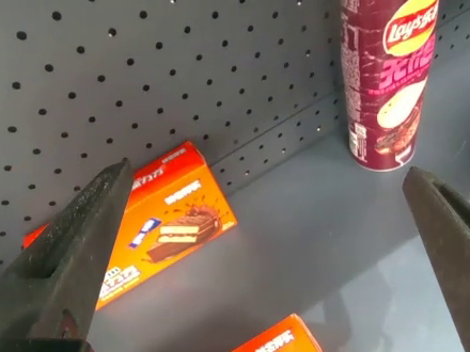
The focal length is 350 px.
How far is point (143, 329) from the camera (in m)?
0.337
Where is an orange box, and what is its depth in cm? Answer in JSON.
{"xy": [166, 218], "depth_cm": 32.5}
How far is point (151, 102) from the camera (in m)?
0.292
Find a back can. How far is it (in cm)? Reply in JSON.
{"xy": [389, 86], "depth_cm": 28.7}
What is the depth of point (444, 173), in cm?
35.2
